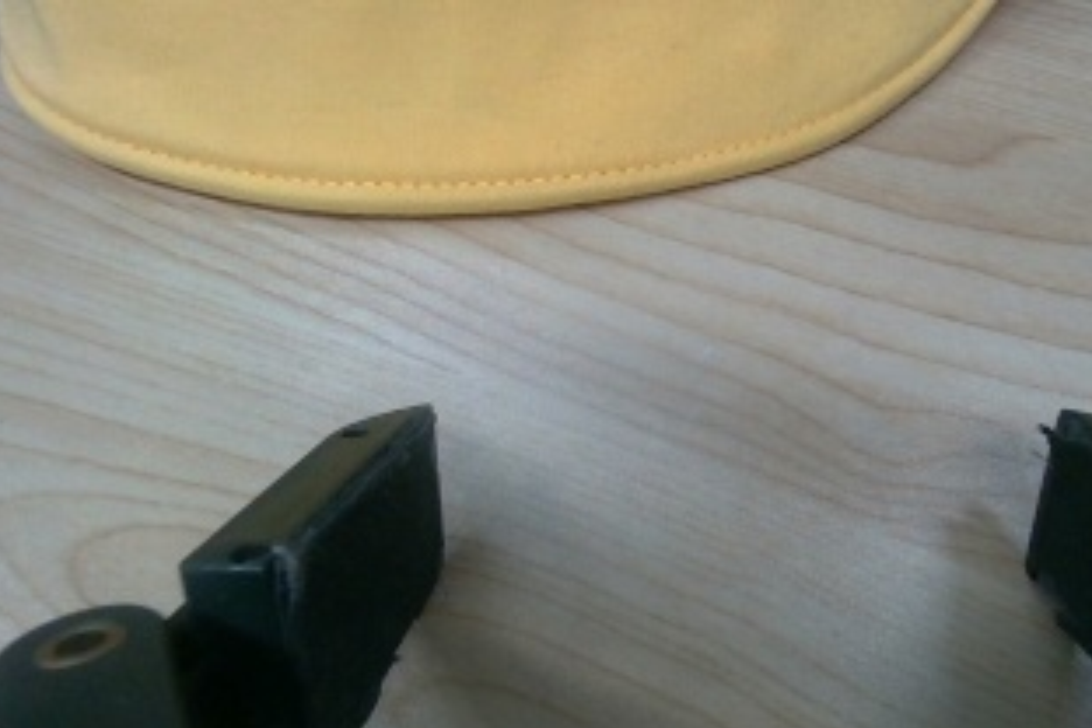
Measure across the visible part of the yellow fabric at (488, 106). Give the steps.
Real size: about 15.5 cm
Edge pixels: (26, 106), (890, 106)
Size in pixels = 890 - 26 = 864 px
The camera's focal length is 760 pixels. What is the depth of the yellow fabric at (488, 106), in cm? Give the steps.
Distance from the camera = focal length * real size / size in pixels = 760 * 15.5 / 864 = 13.6 cm
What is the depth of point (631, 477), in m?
0.108
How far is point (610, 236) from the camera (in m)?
0.129
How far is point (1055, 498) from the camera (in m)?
0.084
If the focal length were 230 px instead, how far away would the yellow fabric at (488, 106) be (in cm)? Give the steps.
Distance from the camera = focal length * real size / size in pixels = 230 * 15.5 / 864 = 4.1 cm
